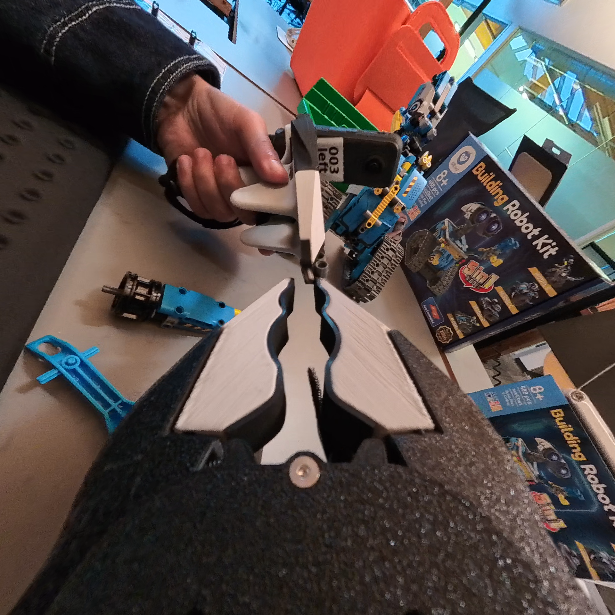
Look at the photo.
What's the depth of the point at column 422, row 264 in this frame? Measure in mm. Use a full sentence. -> The camera sees the point at column 422, row 264 at a depth of 510 millimeters.
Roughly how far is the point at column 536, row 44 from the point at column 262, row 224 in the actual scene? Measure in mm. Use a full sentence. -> The real-world distance between the point at column 536, row 44 and the point at column 262, row 224 is approximately 6433 millimeters.
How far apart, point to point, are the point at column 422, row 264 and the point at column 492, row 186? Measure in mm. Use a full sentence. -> The direct distance between the point at column 422, row 264 and the point at column 492, row 186 works out to 161 millimeters.
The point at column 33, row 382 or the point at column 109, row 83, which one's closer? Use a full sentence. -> Of the two, the point at column 109, row 83 and the point at column 33, row 382, the one nearest the camera is the point at column 33, row 382.
